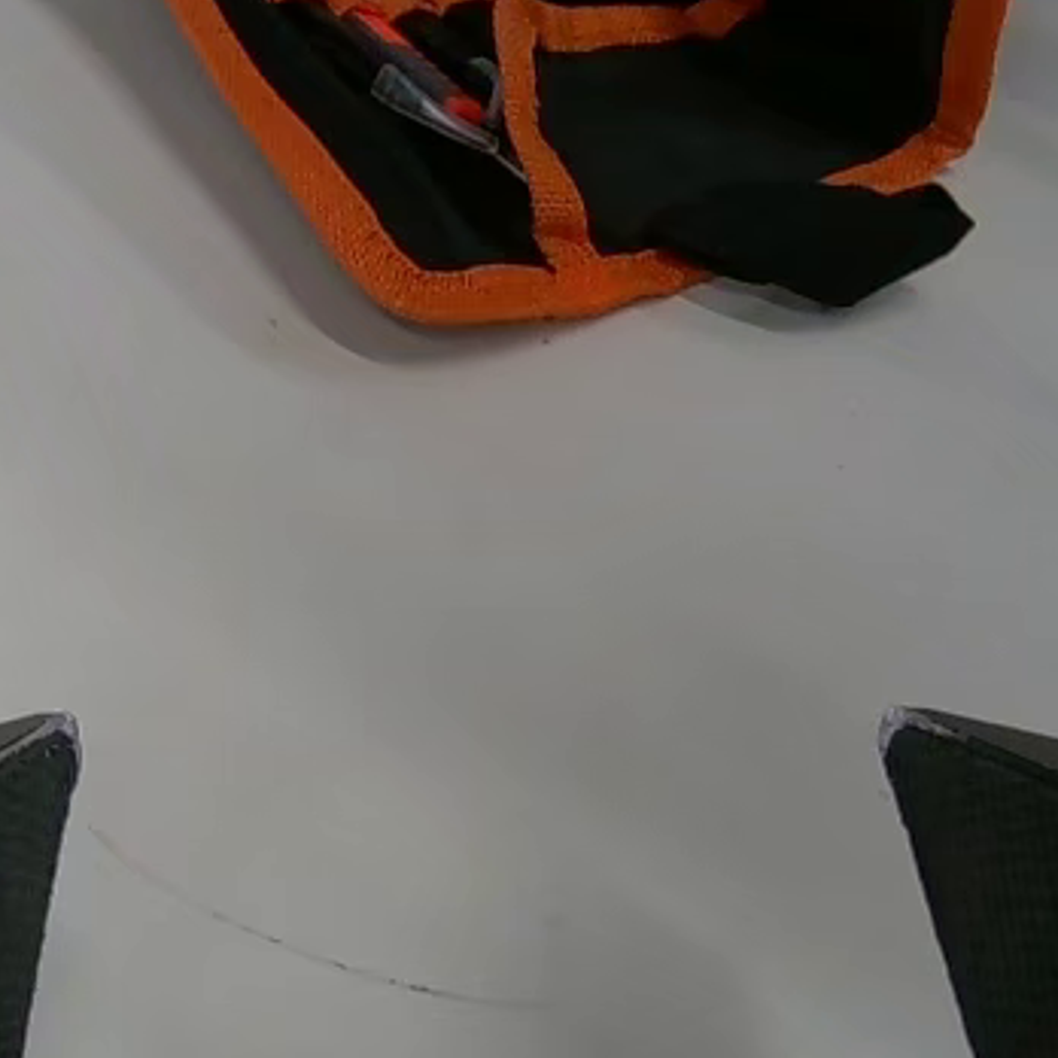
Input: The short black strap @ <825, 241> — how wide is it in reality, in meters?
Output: Around 0.019 meters across.
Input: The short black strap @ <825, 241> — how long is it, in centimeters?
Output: I'd guess 5.3 centimeters.
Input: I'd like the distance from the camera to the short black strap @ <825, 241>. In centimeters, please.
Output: It's 20.8 centimeters away.
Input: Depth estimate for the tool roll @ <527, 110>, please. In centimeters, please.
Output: 21.5 centimeters, roughly.
